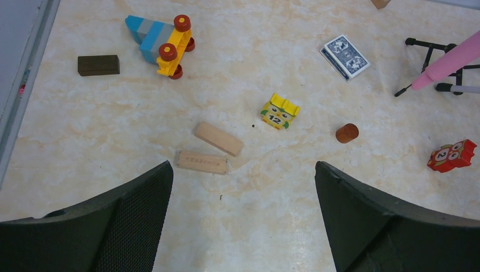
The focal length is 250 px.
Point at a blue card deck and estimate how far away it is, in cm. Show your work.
Position in the image: (339, 51)
Opposite edges: (330, 41), (359, 73)
Span in pixels = √((359 − 330)² + (73 − 41)²) = 43 px
Real span ≈ 9.0 cm
Depth = focal length × real span ÷ span in pixels = 250 × 9.0 ÷ 43 = 52.3 cm
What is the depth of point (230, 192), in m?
0.384
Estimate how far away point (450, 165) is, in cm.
43.0
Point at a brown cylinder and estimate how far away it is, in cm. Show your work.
Position in the image: (347, 132)
Opposite edges: (337, 138), (357, 128)
Span in pixels = √((357 − 337)² + (138 − 128)²) = 22 px
Real span ≈ 3.8 cm
Depth = focal length × real span ÷ span in pixels = 250 × 3.8 ÷ 22 = 43.2 cm
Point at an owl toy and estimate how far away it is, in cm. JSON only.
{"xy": [452, 157], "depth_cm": 42.8}
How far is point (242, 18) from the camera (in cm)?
50.8
